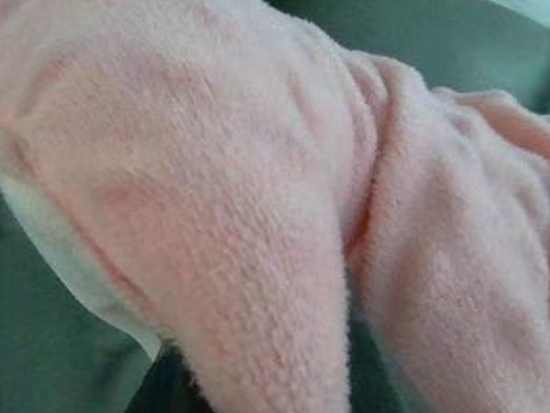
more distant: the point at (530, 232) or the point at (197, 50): The point at (530, 232).
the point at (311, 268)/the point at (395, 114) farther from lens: The point at (395, 114).
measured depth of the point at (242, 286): 2.4in.
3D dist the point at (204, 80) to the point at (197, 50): 0.3in.
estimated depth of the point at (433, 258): 4.0in.
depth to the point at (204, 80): 3.1in.
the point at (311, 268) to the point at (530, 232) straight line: 3.0in.
